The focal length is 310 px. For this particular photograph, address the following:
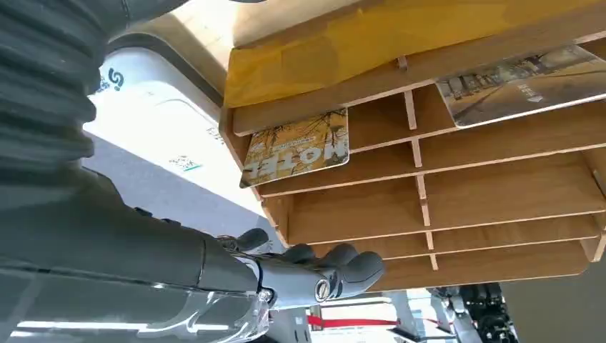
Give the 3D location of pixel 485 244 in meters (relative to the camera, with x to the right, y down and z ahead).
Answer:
(0.124, 0.048, 0.208)

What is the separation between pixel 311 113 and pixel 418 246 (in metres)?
0.132

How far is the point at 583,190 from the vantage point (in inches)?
7.25

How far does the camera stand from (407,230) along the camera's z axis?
0.207 meters

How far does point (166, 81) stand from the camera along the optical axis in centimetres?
19.0

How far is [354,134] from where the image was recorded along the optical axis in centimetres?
17.5

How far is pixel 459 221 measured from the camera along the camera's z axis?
0.652ft

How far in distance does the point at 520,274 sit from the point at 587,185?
7.3cm

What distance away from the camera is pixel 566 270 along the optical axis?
20.8 cm

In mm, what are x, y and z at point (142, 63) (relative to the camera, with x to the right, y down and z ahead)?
(-95, -66, 182)

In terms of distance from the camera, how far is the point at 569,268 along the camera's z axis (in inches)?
8.18

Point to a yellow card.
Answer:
[296, 154]

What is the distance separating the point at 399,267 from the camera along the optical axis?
247mm
